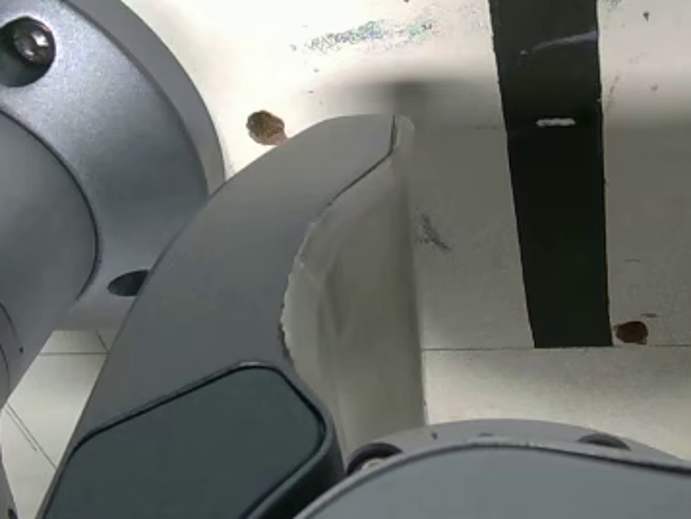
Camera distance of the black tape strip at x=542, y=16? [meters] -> 0.138 m
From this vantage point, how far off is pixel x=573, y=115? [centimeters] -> 15.0 cm
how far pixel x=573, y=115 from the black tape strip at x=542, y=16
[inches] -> 0.9 in
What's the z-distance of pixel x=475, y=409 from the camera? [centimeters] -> 22.0 cm
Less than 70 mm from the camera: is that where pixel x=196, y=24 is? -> No
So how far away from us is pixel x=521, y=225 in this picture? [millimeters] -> 172 mm
